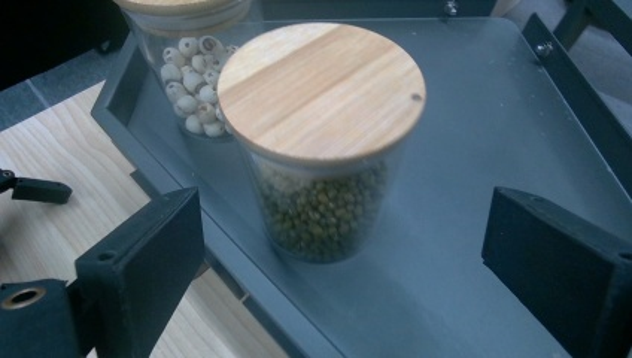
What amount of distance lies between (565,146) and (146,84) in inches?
10.23

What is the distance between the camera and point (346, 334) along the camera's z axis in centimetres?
12.8

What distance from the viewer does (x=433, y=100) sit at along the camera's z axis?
0.669 ft

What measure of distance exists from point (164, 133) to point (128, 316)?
0.489ft

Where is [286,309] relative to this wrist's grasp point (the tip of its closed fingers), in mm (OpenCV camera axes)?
(-19, 42, 8)

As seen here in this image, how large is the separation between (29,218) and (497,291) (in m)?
0.369

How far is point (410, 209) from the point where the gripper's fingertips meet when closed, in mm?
62

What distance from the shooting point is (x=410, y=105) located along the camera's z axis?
9.6 cm

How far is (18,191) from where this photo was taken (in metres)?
0.270

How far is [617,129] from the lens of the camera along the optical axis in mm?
168

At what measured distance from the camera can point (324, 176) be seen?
0.093 meters

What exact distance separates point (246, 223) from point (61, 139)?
310mm

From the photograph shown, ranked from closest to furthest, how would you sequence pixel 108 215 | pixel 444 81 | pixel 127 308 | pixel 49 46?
1. pixel 127 308
2. pixel 444 81
3. pixel 108 215
4. pixel 49 46

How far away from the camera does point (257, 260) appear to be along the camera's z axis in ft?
0.480

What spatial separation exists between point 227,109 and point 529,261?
0.296 feet

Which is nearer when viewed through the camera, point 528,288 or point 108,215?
point 528,288

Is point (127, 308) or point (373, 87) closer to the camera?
point (127, 308)

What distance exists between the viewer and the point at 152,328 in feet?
0.229

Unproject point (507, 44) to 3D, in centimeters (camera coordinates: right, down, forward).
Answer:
(14.3, -10.0, 23.9)

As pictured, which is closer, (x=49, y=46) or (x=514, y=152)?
(x=514, y=152)

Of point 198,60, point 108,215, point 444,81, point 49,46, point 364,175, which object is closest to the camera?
point 364,175

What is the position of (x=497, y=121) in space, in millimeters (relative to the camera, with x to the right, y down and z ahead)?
(110, -35, 195)

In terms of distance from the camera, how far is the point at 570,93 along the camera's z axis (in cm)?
19.9

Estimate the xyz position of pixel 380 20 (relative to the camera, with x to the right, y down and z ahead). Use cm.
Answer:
(5.2, -12.5, 25.5)

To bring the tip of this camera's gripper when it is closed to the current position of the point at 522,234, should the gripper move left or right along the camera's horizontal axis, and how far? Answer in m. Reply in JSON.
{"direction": "right", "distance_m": 0.043}

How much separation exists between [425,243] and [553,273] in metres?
0.079

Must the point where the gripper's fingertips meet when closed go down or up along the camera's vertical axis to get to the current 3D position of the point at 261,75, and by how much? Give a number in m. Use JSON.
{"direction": "up", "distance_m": 0.040}
